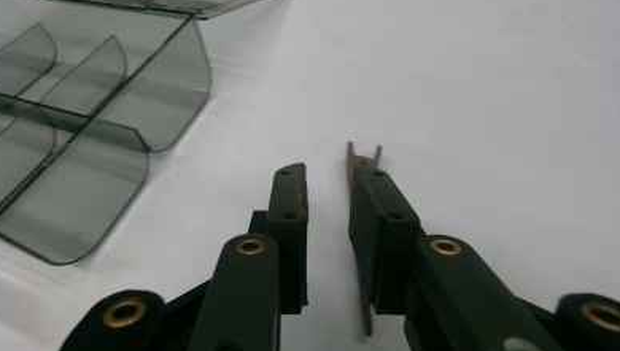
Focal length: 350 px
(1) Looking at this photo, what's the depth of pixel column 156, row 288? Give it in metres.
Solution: I'd say 0.131 m.
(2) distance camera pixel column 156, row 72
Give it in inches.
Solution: 5.8 in.
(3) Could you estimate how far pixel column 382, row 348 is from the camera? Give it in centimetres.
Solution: It's roughly 11.5 cm from the lens.
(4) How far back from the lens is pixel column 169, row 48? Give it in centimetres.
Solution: About 15.1 cm from the camera.
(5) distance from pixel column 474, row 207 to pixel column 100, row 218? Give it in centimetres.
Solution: Roughly 16.2 cm in a straight line.
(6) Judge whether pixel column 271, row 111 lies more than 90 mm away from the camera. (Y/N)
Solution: Y
